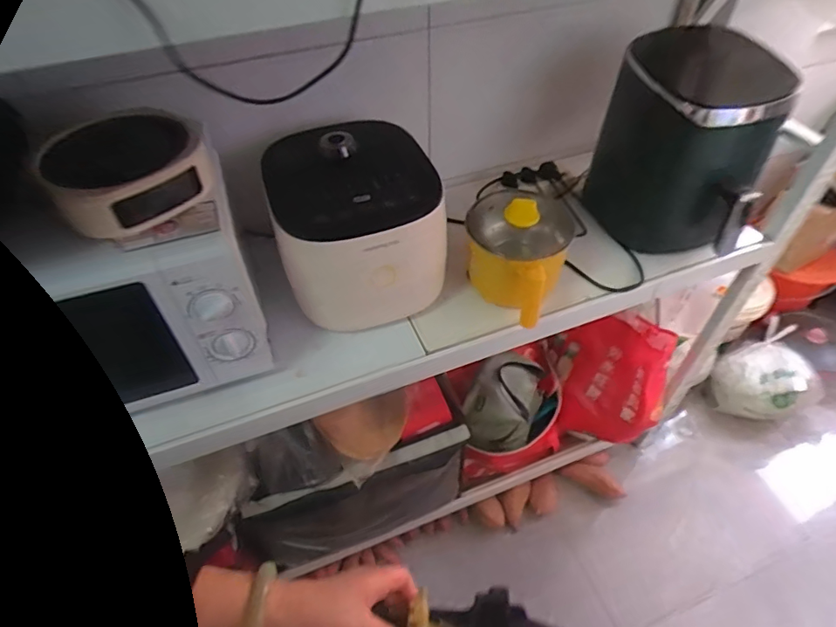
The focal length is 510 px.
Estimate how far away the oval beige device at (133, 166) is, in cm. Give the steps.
Edges: (51, 200), (204, 136)
True span ≈ 20.0 cm
Span in the image = √((204 − 51)² + (200 − 136)²) = 166 px
Distance from the camera = focal length × true span ÷ span in the image = 510 × 20.0 ÷ 166 = 61.4 cm
